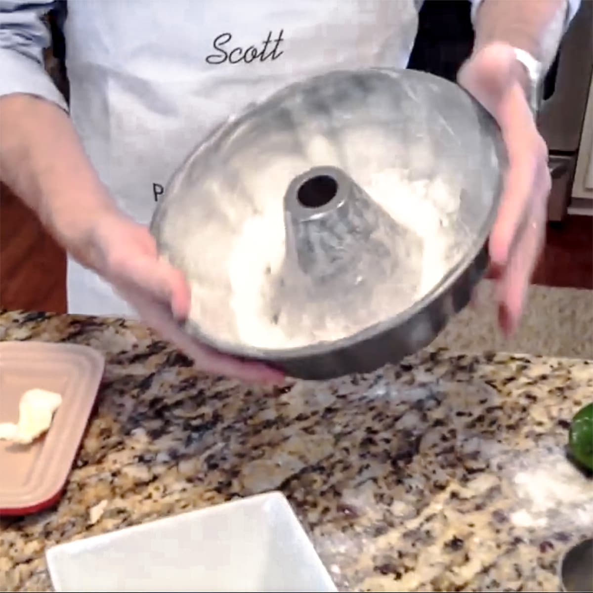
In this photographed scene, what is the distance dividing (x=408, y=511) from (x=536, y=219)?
19cm

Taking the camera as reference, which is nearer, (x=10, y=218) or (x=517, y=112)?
(x=517, y=112)

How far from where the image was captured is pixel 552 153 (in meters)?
1.93

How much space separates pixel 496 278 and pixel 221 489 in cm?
21

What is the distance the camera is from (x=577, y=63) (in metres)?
1.80

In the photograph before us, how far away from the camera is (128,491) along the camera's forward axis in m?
0.57

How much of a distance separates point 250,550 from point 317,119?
27cm

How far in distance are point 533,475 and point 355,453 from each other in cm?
11

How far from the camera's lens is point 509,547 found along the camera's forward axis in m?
0.52

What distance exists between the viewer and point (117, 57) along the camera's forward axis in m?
0.76

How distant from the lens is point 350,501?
56 cm

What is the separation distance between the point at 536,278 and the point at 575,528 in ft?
4.43

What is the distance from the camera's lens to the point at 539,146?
20.5 inches

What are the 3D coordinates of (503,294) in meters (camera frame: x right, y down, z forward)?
(0.12, 0.00, 0.52)

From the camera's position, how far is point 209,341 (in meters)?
0.50

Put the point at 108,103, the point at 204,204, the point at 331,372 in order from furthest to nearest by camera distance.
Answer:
the point at 108,103
the point at 204,204
the point at 331,372

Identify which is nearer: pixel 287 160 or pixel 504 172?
pixel 504 172

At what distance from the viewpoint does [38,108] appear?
0.67m

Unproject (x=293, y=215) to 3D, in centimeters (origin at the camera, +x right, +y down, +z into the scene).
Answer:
(0, -5, 53)

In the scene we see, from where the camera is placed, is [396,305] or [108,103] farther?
[108,103]

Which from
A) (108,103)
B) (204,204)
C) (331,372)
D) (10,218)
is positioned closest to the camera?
(331,372)

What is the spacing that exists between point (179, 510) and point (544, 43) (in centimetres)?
41

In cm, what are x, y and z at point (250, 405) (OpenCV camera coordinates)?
(-3, 7, 64)
